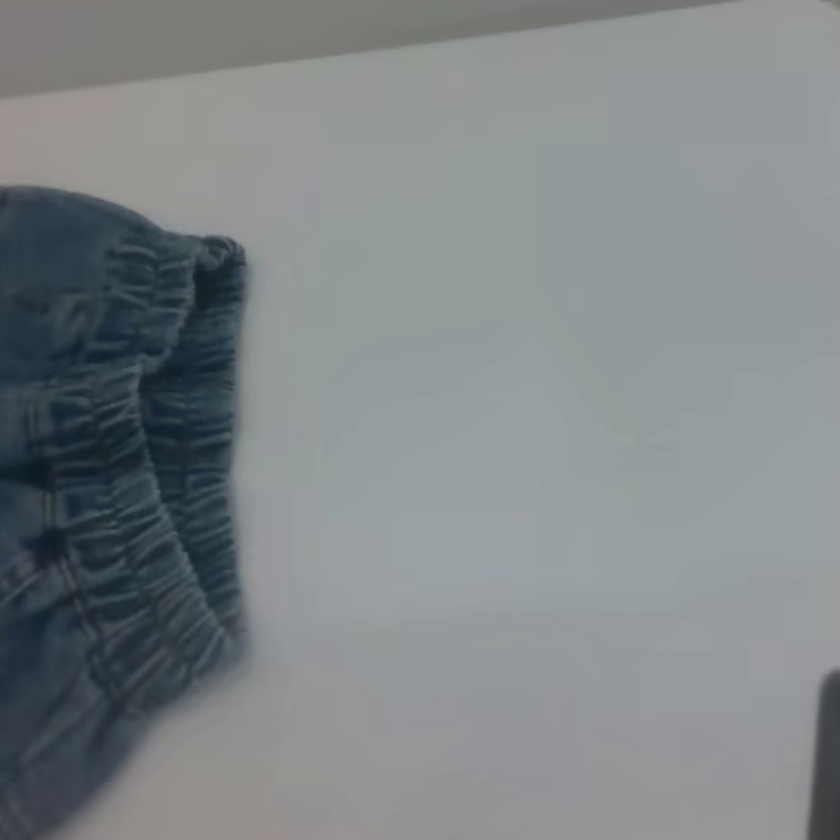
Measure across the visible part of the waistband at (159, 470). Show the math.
Actual span ~ 7.1 cm
Endpoints: (49, 470), (226, 471)
Apparent span = sqrt((226 - 49)**2 + (471 - 470)**2) = 177 px
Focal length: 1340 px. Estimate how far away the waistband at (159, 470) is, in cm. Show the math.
Depth = focal length * actual span / apparent span = 1340 * 7.1 / 177 = 53.8 cm
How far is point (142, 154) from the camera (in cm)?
68.6
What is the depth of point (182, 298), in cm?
60.5
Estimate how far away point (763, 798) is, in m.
0.45
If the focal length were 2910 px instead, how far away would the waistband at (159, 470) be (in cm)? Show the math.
Depth = focal length * actual span / apparent span = 2910 * 7.1 / 177 = 116.7 cm
